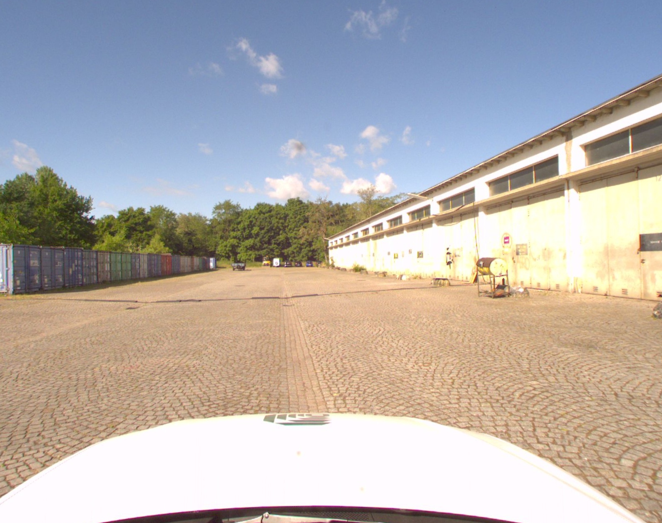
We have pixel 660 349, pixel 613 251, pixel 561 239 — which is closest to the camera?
pixel 660 349

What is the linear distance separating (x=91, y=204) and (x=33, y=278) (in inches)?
1886

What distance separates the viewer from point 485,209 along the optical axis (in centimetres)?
2022

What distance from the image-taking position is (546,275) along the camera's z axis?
16.1 m

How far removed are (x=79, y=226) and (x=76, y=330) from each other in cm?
6413

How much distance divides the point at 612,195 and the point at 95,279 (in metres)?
30.0

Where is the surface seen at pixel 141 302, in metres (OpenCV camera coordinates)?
(-8.24, 1.75, 16.67)

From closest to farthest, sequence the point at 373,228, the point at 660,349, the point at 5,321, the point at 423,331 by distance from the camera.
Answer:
the point at 660,349, the point at 423,331, the point at 5,321, the point at 373,228

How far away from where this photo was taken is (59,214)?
2215 inches

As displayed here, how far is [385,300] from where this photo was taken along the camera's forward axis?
14.6 meters

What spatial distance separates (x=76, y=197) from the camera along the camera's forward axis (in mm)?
60204

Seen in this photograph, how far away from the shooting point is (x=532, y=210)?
16719 mm

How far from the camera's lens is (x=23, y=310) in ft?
44.4

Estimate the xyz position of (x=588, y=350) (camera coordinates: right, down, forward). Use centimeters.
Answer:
(369, 128, 629)

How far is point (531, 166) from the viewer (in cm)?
1684

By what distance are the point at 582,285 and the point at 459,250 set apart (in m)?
9.18

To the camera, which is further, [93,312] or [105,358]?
[93,312]

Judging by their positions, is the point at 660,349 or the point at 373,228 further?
the point at 373,228

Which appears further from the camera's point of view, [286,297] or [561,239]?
[286,297]

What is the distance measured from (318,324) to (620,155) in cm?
1004

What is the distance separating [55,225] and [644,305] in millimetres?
59546

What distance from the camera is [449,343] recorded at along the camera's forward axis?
7081 millimetres

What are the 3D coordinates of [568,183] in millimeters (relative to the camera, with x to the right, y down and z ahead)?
(7888, -2588, 14544)
